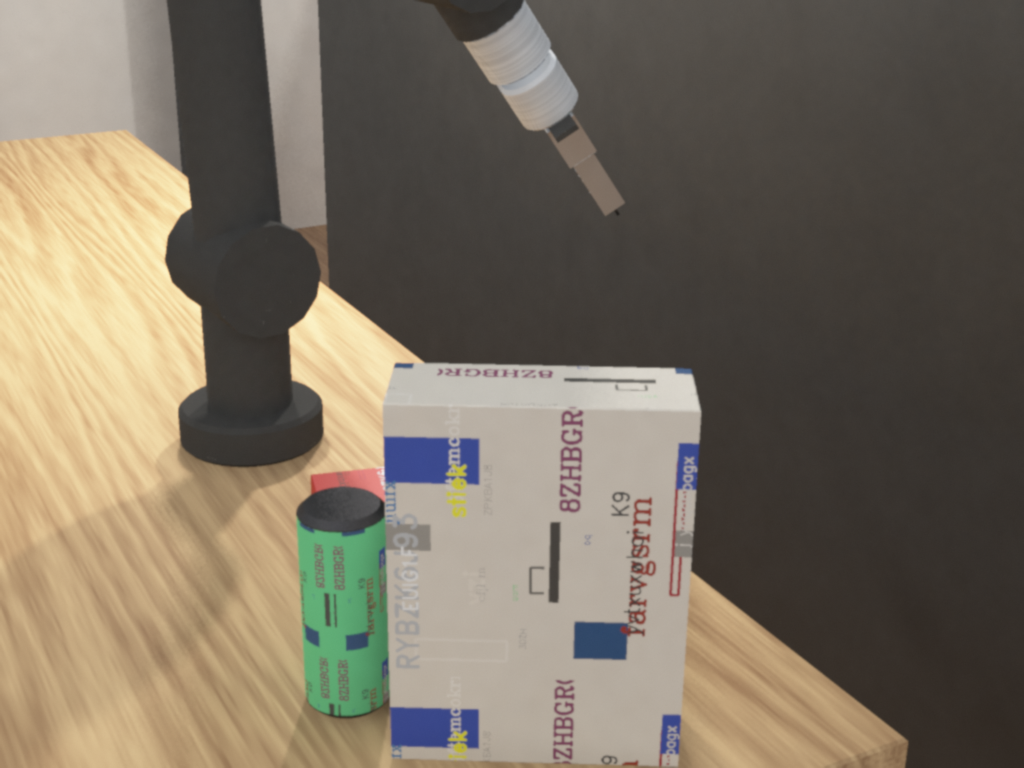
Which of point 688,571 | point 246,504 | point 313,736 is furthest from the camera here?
point 246,504

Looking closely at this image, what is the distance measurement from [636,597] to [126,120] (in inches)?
135.22

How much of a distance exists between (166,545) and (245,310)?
0.199 m

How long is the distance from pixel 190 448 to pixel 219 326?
0.360 ft

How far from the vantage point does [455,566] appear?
0.785 metres

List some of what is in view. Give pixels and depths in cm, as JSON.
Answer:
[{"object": "can", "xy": [344, 601], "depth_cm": 83.6}]

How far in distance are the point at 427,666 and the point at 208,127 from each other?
19.60 inches

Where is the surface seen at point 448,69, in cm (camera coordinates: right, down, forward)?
(-9.1, -44.8, 205.4)

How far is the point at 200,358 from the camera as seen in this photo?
1421mm

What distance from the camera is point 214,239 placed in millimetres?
1141

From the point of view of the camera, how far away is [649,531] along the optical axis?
773 millimetres

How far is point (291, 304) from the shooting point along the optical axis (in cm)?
116.7

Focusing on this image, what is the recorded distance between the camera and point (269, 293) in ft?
3.781

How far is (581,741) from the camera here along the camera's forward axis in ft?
2.710

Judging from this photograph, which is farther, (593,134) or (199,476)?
(593,134)

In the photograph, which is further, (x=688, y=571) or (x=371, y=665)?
(x=371, y=665)

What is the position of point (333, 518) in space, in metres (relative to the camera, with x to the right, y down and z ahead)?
(-0.102, 0.077, 0.824)

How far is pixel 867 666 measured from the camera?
1.437 meters
